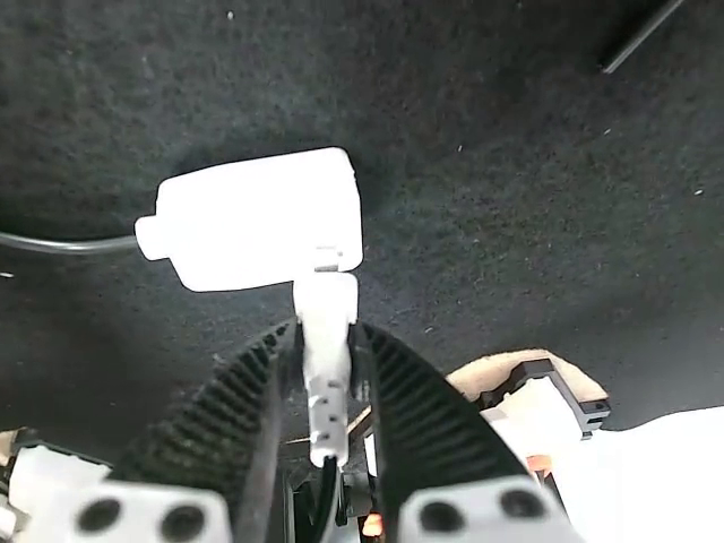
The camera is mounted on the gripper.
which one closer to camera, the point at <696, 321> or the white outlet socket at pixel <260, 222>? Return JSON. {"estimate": "white outlet socket at pixel <260, 222>"}
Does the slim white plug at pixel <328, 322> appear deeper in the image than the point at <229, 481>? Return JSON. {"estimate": true}
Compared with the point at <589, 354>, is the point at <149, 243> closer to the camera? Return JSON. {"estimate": true}
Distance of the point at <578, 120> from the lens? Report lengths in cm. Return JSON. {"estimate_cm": 13.4}
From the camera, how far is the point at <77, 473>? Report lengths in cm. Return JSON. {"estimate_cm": 23.2}
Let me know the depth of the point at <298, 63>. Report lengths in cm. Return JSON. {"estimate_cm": 11.4}
